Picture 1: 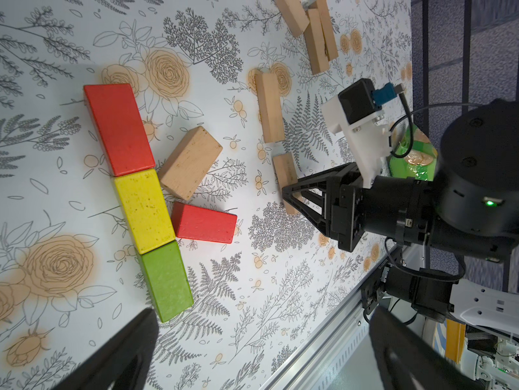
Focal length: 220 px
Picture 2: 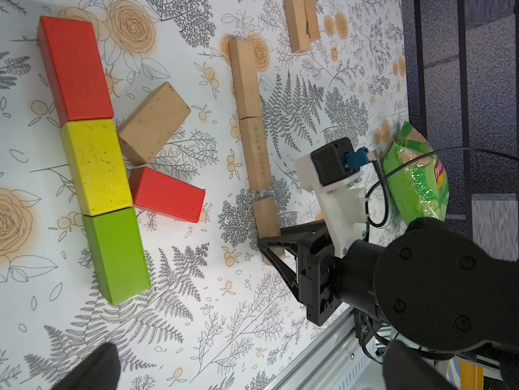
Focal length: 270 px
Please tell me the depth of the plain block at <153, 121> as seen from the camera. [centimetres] 20.8 centimetres
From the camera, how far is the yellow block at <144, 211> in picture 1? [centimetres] 17.2 centimetres
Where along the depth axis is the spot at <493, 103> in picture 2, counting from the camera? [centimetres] 62.1 centimetres
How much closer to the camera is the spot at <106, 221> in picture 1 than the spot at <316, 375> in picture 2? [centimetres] 22.5 centimetres
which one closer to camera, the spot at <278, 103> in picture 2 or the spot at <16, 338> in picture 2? the spot at <16, 338> in picture 2
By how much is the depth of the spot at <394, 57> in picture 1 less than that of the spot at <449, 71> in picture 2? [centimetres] 17.1 centimetres
